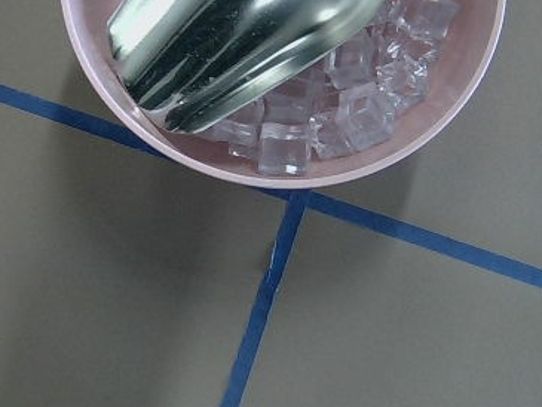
<question>Tell me the distance between the spot at x=379, y=389 and the pink bowl located at x=440, y=107. (Unit: cm) Use a full sentence.</question>
<answer>A straight line from the spot at x=379, y=389 to the pink bowl located at x=440, y=107 would be 16.1 cm long.</answer>
<question>Between the spot at x=67, y=373 and the spot at x=172, y=86, what's the distance (cm)? Use a full sentence.</question>
<answer>The direct distance between the spot at x=67, y=373 and the spot at x=172, y=86 works out to 16.8 cm.</answer>
<question>The spot at x=61, y=385 and the spot at x=122, y=201: distance (cm)? Use a full sentence.</question>
<answer>From the spot at x=61, y=385 to the spot at x=122, y=201 it is 10.6 cm.</answer>
<question>whats closer to the camera the pink bowl located at x=440, y=107 or the spot at x=67, y=373
Use a full sentence.</question>
<answer>In this photo, of the pink bowl located at x=440, y=107 and the spot at x=67, y=373, the one closer to the camera is the pink bowl located at x=440, y=107.</answer>
<question>For this photo, is the spot at x=172, y=86 or the spot at x=122, y=201 closer to the camera? Use a full sentence.</question>
<answer>From the camera's viewpoint, the closer of the spot at x=172, y=86 and the spot at x=122, y=201 is the spot at x=172, y=86.</answer>
<question>please estimate depth for the spot at x=379, y=389
(Unit: cm) Use a full sentence.</question>
<answer>From where the picture was taken, the spot at x=379, y=389 is about 38.6 cm away.</answer>
<question>What's the as-the-crow-flies distance from the spot at x=483, y=235 to the spot at x=107, y=226 (cm)? Use a full sentence.</question>
<answer>distance from the spot at x=483, y=235 to the spot at x=107, y=226 is roughly 21.2 cm</answer>
<question>From where this photo was taken, how far away is the spot at x=61, y=385 (cm)? Use a full sentence.</question>
<answer>The range from the camera to the spot at x=61, y=385 is 37.1 cm.</answer>
